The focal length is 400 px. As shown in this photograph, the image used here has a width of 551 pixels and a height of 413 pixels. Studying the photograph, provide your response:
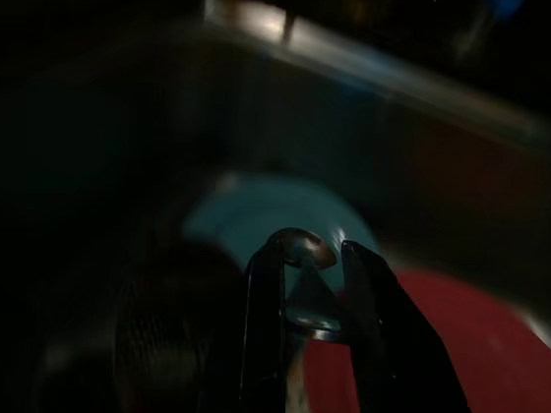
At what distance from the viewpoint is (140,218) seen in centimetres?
39.4

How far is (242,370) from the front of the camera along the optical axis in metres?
0.07

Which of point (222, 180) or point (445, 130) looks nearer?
point (445, 130)

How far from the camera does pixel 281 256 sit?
100 millimetres

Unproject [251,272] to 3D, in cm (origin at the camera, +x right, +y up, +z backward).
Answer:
(-0.5, -1.5, -9.0)

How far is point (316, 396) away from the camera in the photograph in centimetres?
27.1

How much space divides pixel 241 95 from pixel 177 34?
0.08 meters

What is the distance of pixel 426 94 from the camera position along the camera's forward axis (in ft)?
1.15

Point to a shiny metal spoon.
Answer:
[300, 245]

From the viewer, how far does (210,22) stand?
1.218 feet

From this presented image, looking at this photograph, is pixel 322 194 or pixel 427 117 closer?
pixel 427 117

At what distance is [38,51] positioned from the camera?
0.25 metres

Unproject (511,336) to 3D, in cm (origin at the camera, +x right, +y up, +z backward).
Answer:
(19.5, -10.8, -33.4)

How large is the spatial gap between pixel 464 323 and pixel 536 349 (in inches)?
2.27

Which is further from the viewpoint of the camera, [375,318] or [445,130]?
[445,130]

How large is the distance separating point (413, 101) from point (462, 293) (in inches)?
6.82

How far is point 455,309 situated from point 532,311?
10.8cm

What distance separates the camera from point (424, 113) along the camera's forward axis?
355 millimetres
